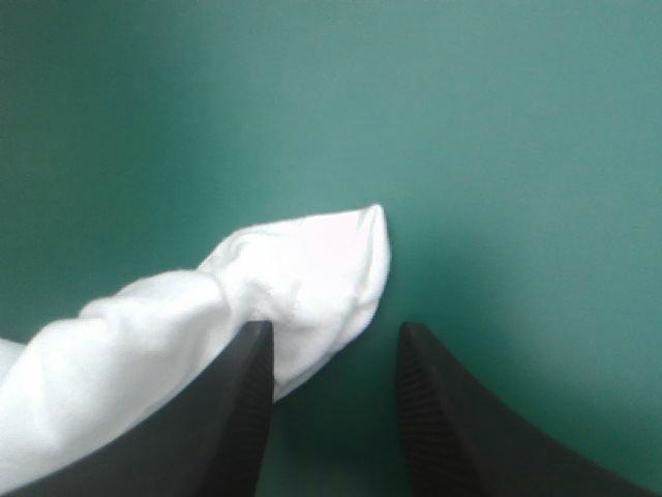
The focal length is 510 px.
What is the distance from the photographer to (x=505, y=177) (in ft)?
0.412

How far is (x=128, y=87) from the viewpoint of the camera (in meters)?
0.150

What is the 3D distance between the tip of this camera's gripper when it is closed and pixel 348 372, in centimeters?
1.0

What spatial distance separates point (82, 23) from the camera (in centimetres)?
15.5

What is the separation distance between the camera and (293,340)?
0.408 feet

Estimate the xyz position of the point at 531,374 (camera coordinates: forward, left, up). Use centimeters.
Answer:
(12.1, -4.7, -3.5)

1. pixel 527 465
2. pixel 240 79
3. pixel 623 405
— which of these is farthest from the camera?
pixel 240 79

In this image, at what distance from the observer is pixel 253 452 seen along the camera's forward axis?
0.328 feet

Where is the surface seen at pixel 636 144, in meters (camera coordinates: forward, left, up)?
(0.120, -0.071, 0.018)

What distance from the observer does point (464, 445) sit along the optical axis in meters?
0.072

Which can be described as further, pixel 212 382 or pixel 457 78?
pixel 457 78

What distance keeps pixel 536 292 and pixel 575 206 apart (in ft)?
0.073

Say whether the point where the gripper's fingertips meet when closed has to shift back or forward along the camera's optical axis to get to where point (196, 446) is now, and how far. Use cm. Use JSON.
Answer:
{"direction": "back", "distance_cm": 5.2}

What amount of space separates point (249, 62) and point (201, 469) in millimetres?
109

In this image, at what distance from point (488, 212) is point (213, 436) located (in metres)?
0.083

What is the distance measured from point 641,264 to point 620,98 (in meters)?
0.039

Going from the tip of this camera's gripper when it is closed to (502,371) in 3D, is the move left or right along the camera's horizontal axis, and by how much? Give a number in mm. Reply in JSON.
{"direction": "right", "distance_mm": 40}

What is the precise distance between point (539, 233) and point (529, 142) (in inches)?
0.88

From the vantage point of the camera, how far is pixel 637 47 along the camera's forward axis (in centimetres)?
12.1

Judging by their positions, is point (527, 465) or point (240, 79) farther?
point (240, 79)

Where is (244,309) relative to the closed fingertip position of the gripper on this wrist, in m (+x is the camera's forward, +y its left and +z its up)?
(0.001, 0.022, 0.012)

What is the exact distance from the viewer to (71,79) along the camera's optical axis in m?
0.154

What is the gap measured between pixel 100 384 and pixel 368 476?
68 millimetres

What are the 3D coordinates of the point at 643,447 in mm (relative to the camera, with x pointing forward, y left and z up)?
(115, -70, -50)

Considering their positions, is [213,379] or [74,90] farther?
[74,90]

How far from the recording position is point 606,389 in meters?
0.117

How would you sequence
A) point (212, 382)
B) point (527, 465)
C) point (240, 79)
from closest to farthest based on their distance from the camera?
point (527, 465) → point (212, 382) → point (240, 79)
